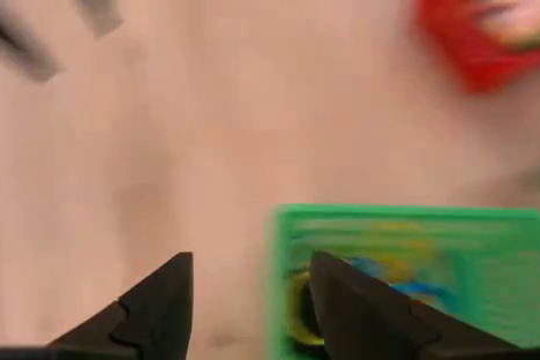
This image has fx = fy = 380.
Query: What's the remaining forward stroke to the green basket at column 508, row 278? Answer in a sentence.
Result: Looking down the gripper's axis, the fingertips are behind the green basket at column 508, row 278 by 105 mm.
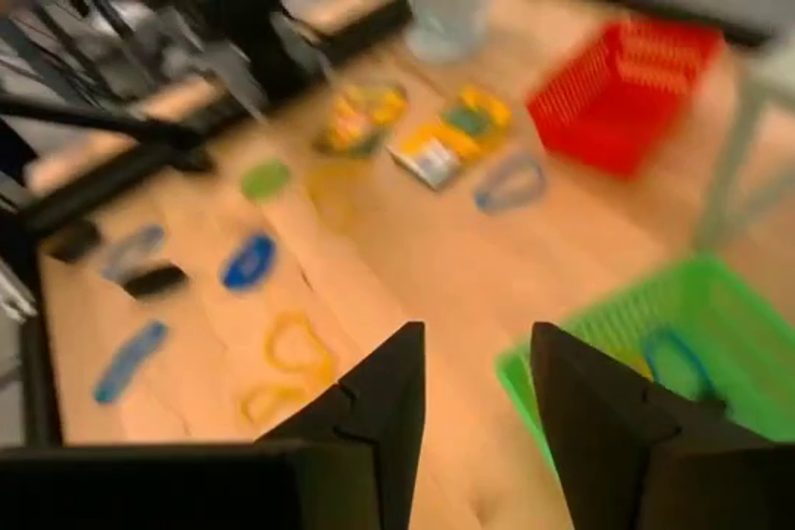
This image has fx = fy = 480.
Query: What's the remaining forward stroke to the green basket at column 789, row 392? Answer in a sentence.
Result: Looking down the gripper's axis, the fingertips are behind the green basket at column 789, row 392 by 133 mm.
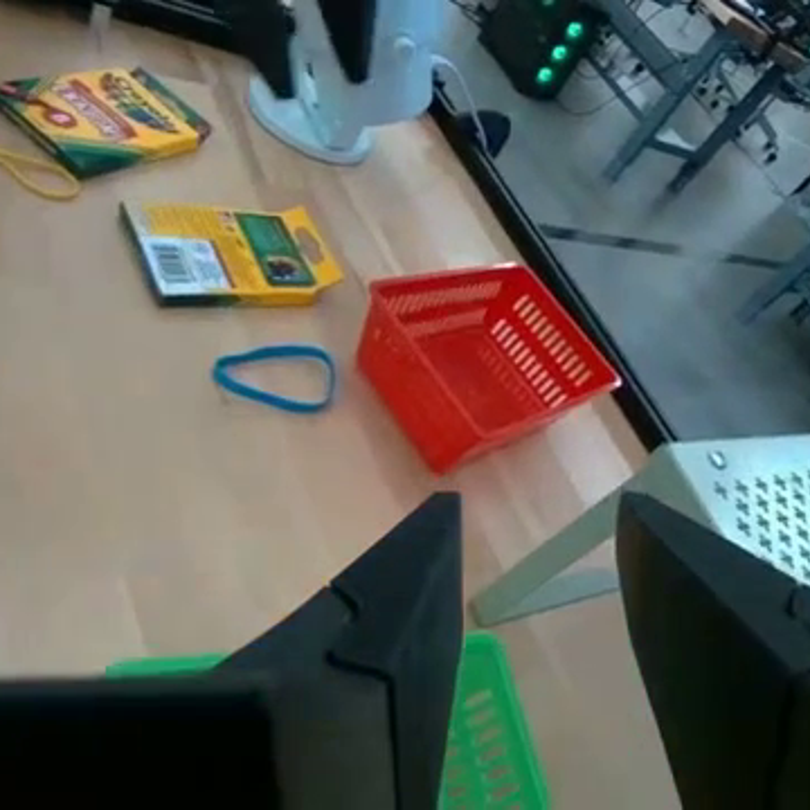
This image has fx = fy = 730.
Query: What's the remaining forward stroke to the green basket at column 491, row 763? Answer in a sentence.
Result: Looking down the gripper's axis, the fingertips are behind the green basket at column 491, row 763 by 123 mm.
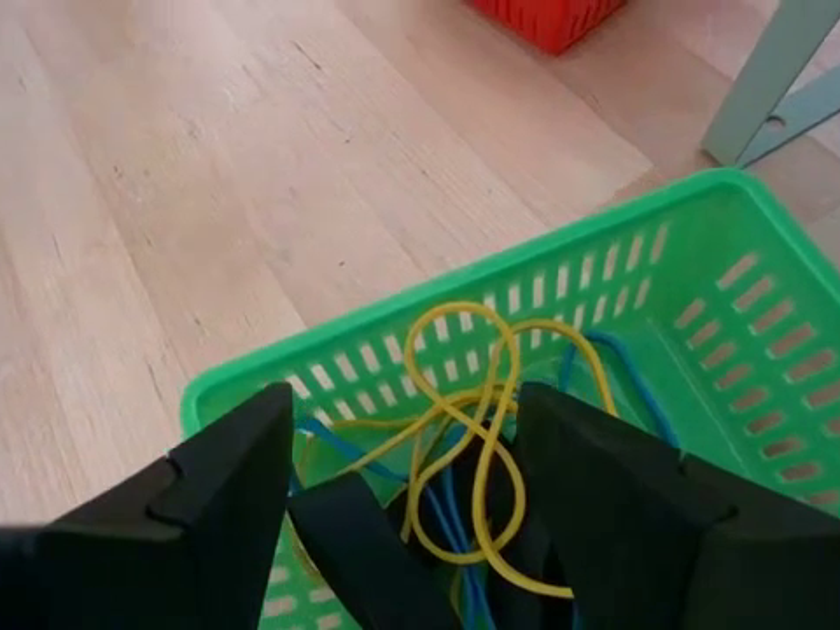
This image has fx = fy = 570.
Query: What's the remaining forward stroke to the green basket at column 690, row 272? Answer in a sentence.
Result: Looking down the gripper's axis, the fingertips are behind the green basket at column 690, row 272 by 57 mm.
